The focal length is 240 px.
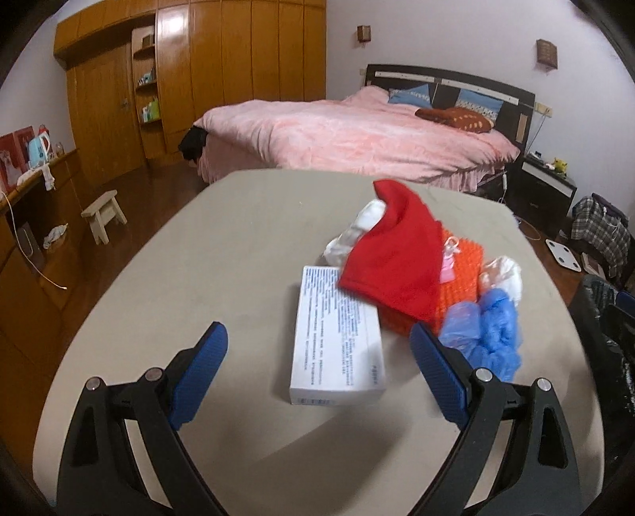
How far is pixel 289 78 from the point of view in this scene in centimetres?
261.1

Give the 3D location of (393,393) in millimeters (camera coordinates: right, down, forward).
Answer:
(50, 91, 144)

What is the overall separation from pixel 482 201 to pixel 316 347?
1.407 feet

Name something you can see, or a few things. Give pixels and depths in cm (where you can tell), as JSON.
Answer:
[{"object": "red cloth", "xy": [395, 258], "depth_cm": 17.0}, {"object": "white printed box", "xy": [335, 337], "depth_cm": 14.6}, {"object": "small stool", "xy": [105, 212]}, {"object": "beige table", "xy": [246, 254], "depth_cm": 25.8}, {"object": "plaid bag", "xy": [603, 226]}]

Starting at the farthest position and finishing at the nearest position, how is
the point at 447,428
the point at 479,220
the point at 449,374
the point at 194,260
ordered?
the point at 479,220 → the point at 194,260 → the point at 447,428 → the point at 449,374

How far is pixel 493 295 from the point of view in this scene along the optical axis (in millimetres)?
146

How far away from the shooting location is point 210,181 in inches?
52.25

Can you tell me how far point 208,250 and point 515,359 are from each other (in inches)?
12.34

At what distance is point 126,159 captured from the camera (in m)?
2.29

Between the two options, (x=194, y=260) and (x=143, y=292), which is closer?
(x=143, y=292)

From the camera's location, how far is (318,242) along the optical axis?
27.4 centimetres

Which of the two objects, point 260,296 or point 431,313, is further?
point 260,296

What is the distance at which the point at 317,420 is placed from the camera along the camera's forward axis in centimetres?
13.1

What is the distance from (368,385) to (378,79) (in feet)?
10.03

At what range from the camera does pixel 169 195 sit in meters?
1.70

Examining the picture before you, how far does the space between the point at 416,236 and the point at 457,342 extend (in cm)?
8.5

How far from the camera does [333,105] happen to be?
60.66 inches

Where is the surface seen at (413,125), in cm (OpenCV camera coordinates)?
(47.1, -67.6, 102.1)
